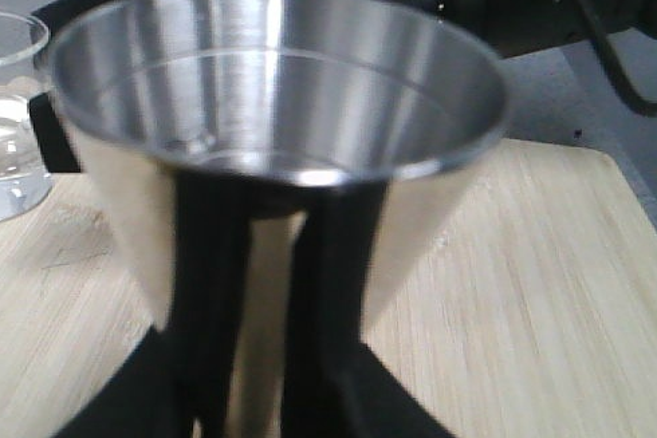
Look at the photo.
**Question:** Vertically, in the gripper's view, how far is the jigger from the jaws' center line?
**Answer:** Up: 4.2 centimetres

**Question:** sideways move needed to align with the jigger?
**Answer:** Right: 0.4 centimetres

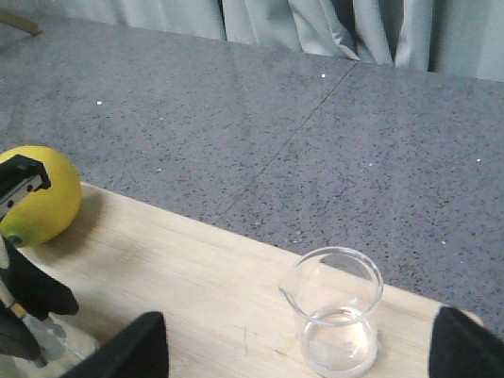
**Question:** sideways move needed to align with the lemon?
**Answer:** Left: 17.9 centimetres

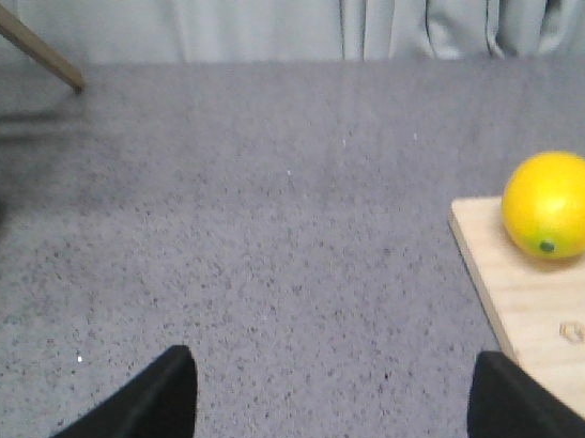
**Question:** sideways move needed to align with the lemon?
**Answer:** Right: 14.0 centimetres

